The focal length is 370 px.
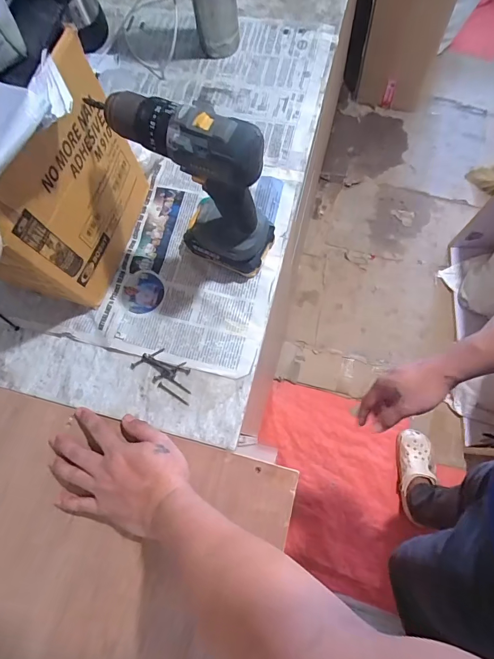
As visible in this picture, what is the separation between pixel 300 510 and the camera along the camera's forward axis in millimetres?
1243

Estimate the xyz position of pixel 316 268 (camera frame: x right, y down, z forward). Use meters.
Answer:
(0.278, -0.244, 1.471)

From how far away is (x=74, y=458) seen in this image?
1.459 ft

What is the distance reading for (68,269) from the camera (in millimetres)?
447

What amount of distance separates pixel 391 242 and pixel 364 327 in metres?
0.380

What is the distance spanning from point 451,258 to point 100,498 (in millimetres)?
1467

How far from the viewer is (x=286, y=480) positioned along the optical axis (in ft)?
1.435

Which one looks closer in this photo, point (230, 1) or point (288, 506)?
point (288, 506)

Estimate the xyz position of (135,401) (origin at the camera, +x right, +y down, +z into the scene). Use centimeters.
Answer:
(-14.7, 9.5, 49.0)

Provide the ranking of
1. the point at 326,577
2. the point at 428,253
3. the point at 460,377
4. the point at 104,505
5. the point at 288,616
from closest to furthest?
the point at 288,616 < the point at 104,505 < the point at 460,377 < the point at 326,577 < the point at 428,253

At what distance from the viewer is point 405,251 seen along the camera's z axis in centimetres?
147.1

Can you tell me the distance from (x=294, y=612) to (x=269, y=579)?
0.110ft

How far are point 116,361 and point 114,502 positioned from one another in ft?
0.582

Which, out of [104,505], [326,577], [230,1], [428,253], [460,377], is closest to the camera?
[104,505]

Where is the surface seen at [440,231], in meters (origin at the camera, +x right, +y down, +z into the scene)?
(0.767, -0.389, 1.470)

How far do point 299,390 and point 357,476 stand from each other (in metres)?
0.349

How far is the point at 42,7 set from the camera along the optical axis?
0.337 meters

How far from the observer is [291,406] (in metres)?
1.359

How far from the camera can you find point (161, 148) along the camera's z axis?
35.4 cm

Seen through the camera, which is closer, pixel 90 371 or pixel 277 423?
pixel 90 371

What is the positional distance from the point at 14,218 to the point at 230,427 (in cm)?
32.8

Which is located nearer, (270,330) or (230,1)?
(230,1)

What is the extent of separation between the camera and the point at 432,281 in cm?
140.4
